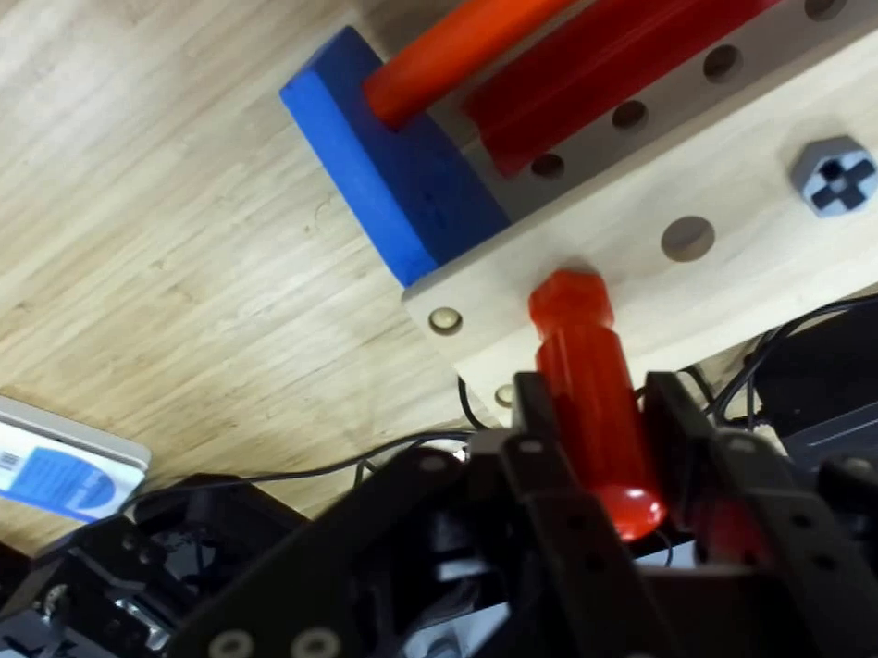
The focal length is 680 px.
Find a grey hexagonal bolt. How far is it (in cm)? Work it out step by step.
Pixel: (837, 177)
Edge pixels: (812, 143), (860, 208)
Size in the image = sqrt((860 - 812)^2 + (208 - 143)^2) = 81 px
Actual size: about 2.2 cm
Distance from the camera = focal length * actual size / size in the image = 680 * 2.2 / 81 = 18.5 cm
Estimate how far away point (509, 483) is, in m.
0.12
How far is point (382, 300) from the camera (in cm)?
36.8
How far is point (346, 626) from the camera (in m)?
0.09
